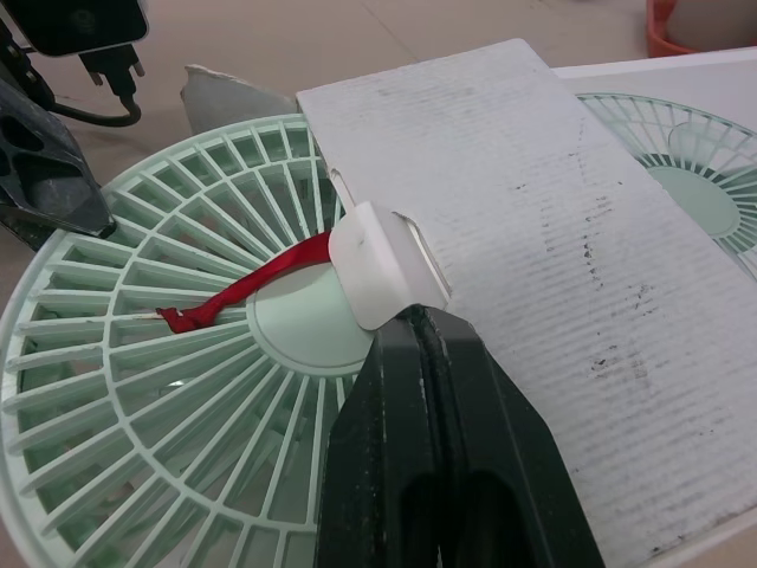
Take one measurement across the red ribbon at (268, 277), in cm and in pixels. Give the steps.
Actual size: about 4.2 cm
Opposite edges: (167, 324), (327, 250)
Size in pixels = sqrt((327 - 167)^2 + (324 - 250)^2) = 176 px
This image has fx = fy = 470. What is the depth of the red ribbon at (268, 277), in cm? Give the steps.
Depth = focal length * actual size / size in pixels = 470 * 4.2 / 176 = 11.2 cm
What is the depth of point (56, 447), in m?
0.093
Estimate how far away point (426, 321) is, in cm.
8.8
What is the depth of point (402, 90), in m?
0.149
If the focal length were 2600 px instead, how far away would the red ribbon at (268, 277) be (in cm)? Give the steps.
Depth = focal length * actual size / size in pixels = 2600 * 4.2 / 176 = 62.0 cm
